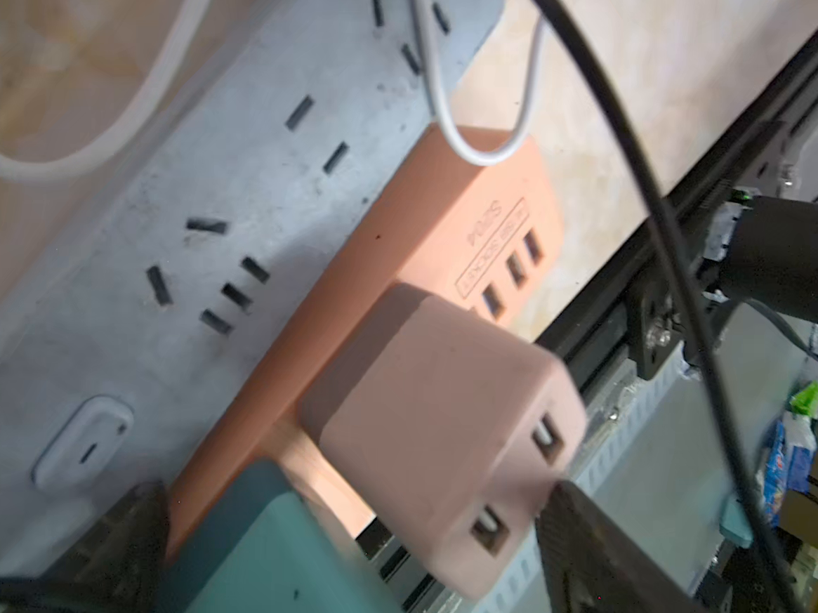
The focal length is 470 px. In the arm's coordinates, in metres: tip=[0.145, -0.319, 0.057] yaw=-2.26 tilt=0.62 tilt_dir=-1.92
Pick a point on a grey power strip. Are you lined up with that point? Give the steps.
Grey power strip: pixel (248, 190)
Going straight down, the gripper lands at: (341, 516)
Offset right in the image ~ -0.008 m
Offset up in the image ~ 0.060 m
Image right, in the arm's axes = (cos(yaw), sin(yaw)) = (cos(-2.26), sin(-2.26)) = (-0.636, -0.772)
Image up, in the arm's axes = (-sin(yaw), cos(yaw)) = (0.772, -0.636)
Move = offset right * image right + offset up * image up = -0.008 * (-0.636, -0.772) + 0.060 * (0.772, -0.636) = (0.051, -0.032) m
Goal = tip + move = (0.145, -0.319) + (0.051, -0.032) = (0.196, -0.351) m
Length of the move = sqrt(0.051**2 + (-0.032)**2) = 0.060 m
Lined up (within 0.02 m)? 0.060 >= 0.02, so no
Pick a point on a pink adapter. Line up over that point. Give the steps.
Pink adapter: pixel (437, 424)
Going straight down, the gripper lands at: (341, 516)
Offset right in the image ~ 0.015 m
Offset up in the image ~ 0.019 m
Image right, in the arm's axes = (cos(yaw), sin(yaw)) = (cos(-2.26), sin(-2.26)) = (-0.636, -0.772)
Image up, in the arm's axes = (-sin(yaw), cos(yaw)) = (0.772, -0.636)
Move = offset right * image right + offset up * image up = 0.015 * (-0.636, -0.772) + 0.019 * (0.772, -0.636) = (0.005, -0.024) m
Goal = tip + move = (0.145, -0.319) + (0.005, -0.024) = (0.150, -0.343) m
Length of the move = sqrt(0.005**2 + (-0.024)**2) = 0.025 m
Lined up before the move (within 0.02 m)? 0.025 >= 0.02, so no
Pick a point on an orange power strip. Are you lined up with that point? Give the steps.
Orange power strip: pixel (460, 206)
Going straight down, the gripper lands at: (341, 516)
Offset right in the image ~ 0.050 m
Offset up in the image ~ 0.051 m
Image right, in the arm's axes = (cos(yaw), sin(yaw)) = (cos(-2.26), sin(-2.26)) = (-0.636, -0.772)
Image up, in the arm's axes = (-sin(yaw), cos(yaw)) = (0.772, -0.636)
Move = offset right * image right + offset up * image up = 0.050 * (-0.636, -0.772) + 0.051 * (0.772, -0.636) = (0.008, -0.071) m
Goal = tip + move = (0.145, -0.319) + (0.008, -0.071) = (0.153, -0.390) m
Length of the move = sqrt(0.008**2 + (-0.071)**2) = 0.071 m
Lined up (within 0.02 m)? 0.071 >= 0.02, so no
